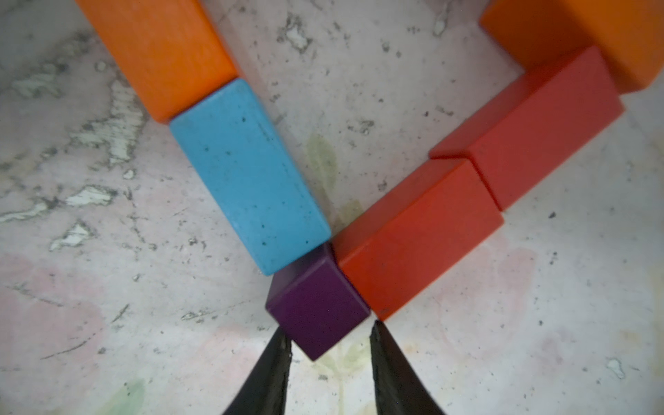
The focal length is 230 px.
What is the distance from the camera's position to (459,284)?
0.123 meters

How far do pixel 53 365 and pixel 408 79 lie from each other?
0.678ft

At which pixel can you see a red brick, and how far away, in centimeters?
[420,234], 8.5 centimeters

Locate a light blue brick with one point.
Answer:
[247, 172]

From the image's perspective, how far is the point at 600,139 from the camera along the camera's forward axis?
0.118 metres

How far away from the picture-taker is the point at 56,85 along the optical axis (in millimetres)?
93

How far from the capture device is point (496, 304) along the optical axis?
0.418 ft

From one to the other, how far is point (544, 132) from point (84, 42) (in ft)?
0.586

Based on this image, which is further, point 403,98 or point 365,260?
point 403,98

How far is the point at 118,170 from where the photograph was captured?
100 mm

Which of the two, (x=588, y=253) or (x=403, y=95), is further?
(x=588, y=253)

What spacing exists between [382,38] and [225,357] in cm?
15.9

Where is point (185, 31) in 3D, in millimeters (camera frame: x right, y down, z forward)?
(-42, -47, 68)

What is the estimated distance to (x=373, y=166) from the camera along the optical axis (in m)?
0.110

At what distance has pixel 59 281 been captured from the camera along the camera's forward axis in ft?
0.342

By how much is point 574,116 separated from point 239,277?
14.9cm

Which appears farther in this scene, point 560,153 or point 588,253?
point 588,253

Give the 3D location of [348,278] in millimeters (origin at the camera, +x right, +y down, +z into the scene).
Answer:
(7, 25, 85)

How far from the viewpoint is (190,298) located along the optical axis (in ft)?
0.364
